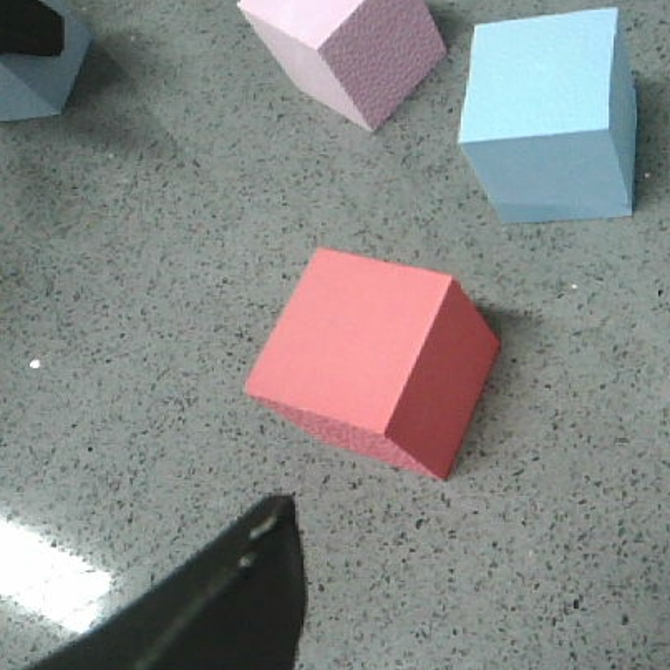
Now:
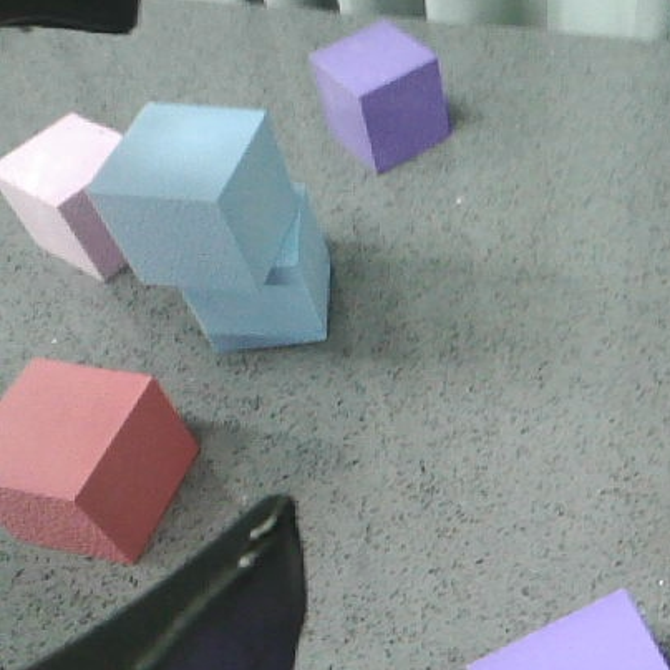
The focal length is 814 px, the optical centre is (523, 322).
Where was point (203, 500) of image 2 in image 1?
[510, 408]
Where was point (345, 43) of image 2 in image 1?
out of view
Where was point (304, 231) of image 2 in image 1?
[616, 68]
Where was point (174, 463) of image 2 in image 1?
[477, 366]
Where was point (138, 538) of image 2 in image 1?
[446, 453]
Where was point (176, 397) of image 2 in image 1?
[468, 279]
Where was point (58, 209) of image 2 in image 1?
[319, 51]
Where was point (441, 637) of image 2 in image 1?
out of view
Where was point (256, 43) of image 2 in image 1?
out of view
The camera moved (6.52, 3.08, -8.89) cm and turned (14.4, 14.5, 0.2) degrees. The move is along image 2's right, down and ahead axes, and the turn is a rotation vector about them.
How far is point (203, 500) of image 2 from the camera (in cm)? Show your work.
Same point in image 1: (510, 408)
Lens distortion: small
Without the rotation = (510, 408) rotated by (-14.4, -14.5, -0.2) degrees = (291, 635)
Shift in y = 635 − 500 = 135 px
Pixels from centre = 635 − 322 = 313 px
Depth = (focal length × move down − pixels from centre × move ahead) / shift = (814 × 3.08 − 313 × (-8.89)) / 135 = (2507.12 − (-2782.57)) / 135 = 5289.69 / 135 = 39.2 cm
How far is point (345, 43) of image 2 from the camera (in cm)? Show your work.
Same point in image 1: out of view, so can't triangulate
Depth ≈ 52.2 cm
